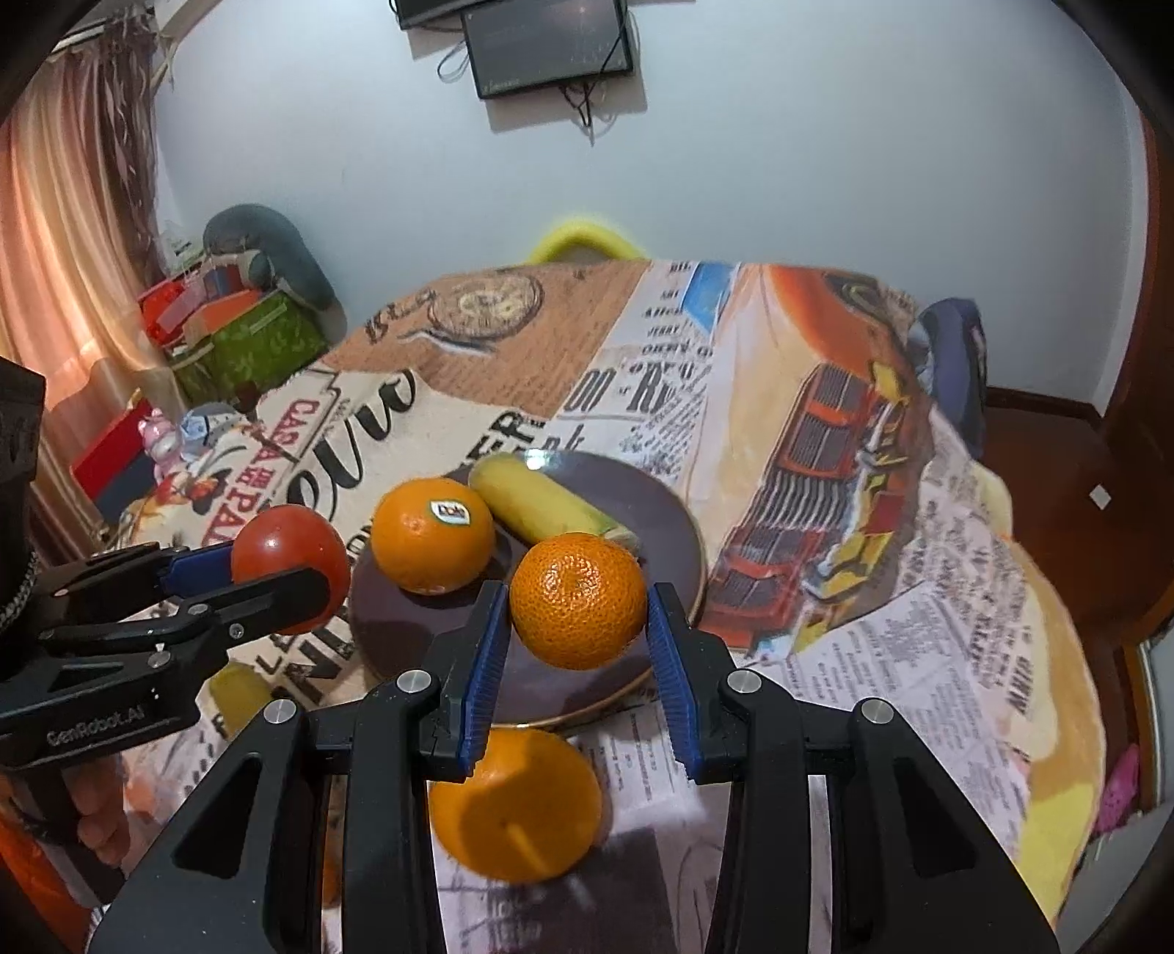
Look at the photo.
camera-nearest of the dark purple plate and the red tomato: the red tomato
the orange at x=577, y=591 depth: 4 inches
